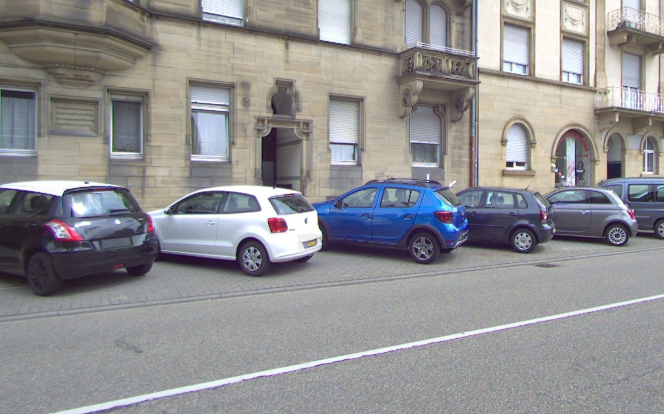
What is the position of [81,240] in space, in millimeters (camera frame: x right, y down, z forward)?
(-3491, 435, 7265)

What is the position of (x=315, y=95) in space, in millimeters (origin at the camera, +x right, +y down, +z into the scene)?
(-475, -3333, 15165)

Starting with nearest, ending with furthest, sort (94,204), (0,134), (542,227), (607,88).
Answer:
(94,204) < (542,227) < (0,134) < (607,88)

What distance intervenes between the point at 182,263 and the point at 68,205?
2327 millimetres

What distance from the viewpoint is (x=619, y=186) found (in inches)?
564

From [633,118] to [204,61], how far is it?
19.8 metres

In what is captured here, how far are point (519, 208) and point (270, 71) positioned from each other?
800 centimetres

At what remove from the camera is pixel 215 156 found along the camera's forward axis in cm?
1421

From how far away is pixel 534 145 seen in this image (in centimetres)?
1949

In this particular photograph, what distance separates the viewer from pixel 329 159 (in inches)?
621

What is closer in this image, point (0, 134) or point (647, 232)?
point (0, 134)

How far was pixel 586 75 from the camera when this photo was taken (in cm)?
2084

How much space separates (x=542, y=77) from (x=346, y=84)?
9.18 metres

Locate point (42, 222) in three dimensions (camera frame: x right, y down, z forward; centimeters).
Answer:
(-400, 19, 722)

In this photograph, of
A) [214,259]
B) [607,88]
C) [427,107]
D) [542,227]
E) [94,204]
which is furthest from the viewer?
[607,88]

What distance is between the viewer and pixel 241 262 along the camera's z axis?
28.4ft

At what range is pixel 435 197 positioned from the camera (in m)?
9.81

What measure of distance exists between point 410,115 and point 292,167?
452 cm

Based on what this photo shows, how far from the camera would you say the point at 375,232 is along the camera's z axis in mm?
10326

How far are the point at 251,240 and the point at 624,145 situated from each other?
68.0 feet

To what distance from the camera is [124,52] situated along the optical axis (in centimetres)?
1263

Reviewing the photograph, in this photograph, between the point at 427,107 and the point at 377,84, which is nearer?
the point at 377,84

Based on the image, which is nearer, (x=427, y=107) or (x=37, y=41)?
(x=37, y=41)
